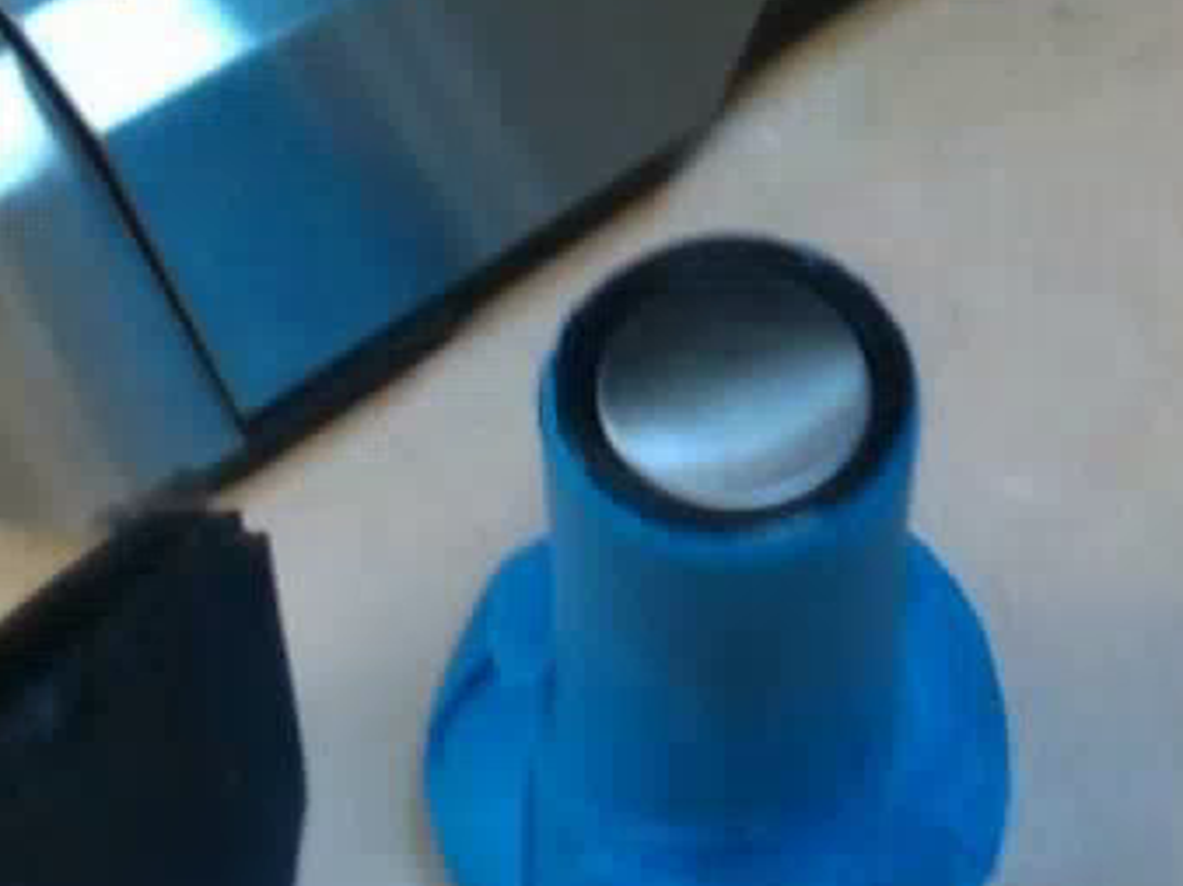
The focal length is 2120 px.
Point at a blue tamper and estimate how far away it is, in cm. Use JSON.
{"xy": [715, 740], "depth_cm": 15.6}
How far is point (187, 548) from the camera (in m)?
0.109
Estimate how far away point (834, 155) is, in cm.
23.9
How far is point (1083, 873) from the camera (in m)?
0.192
